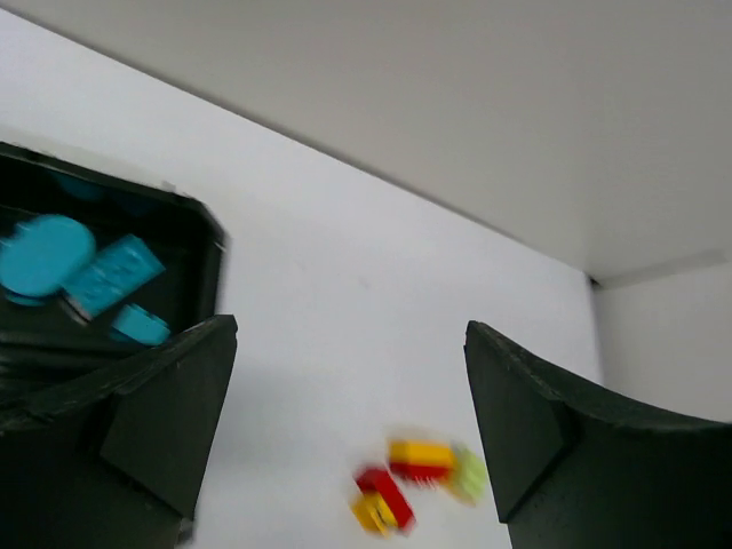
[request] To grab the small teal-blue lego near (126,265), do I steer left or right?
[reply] Left.
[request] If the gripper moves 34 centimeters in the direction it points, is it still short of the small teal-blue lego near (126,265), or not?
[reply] No.
